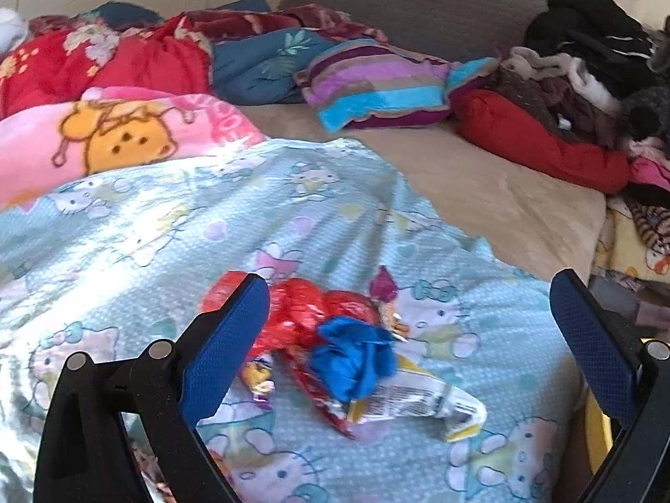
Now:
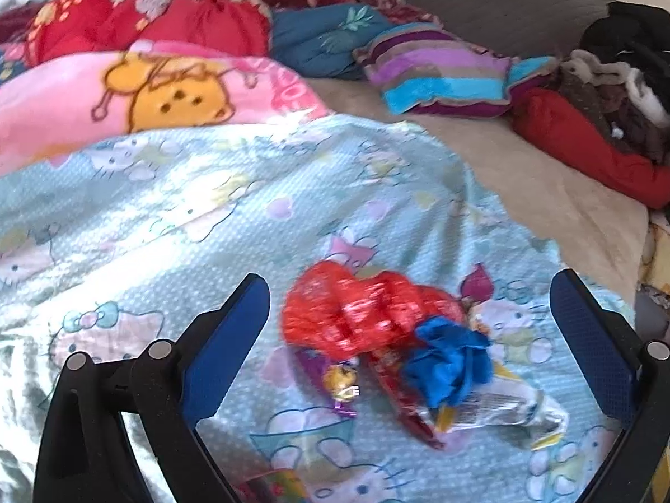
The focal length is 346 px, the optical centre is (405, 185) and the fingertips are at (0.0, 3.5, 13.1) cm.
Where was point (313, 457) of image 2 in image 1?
[240, 445]
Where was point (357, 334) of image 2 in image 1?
[263, 334]
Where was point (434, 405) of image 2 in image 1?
[341, 398]
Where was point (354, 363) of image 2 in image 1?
[268, 360]
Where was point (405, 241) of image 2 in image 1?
[328, 251]
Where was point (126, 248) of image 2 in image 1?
[87, 276]
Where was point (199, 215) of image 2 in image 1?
[145, 244]
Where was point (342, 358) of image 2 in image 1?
[255, 355]
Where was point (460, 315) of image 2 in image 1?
[372, 315]
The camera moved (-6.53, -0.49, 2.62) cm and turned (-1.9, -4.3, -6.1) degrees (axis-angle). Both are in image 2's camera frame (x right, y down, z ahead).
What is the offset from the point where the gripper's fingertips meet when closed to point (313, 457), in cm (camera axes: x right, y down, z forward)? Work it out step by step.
In image 1: (240, 445)
Lens distortion: too large to triangulate
Depth by eye ≈ 16.0 cm
Right of the camera ≈ -5.7 cm
Down from the camera ≈ 17.1 cm
From the fingertips = (right, down, depth) - fingertips = (-5.7, 17.1, 16.0) - (0.0, 3.5, 13.1) = (-5.7, 13.6, 2.9) cm
Between the fingers? no
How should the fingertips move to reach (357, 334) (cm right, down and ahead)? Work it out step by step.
In image 1: (263, 334)
Lens distortion: too large to triangulate
Depth by eye ≈ 19.7 cm
Right of the camera ≈ -2.9 cm
Down from the camera ≈ 9.2 cm
From the fingertips = (right, down, depth) - fingertips = (-2.9, 9.2, 19.7) - (0.0, 3.5, 13.1) = (-2.9, 5.7, 6.6) cm
Between the fingers? no
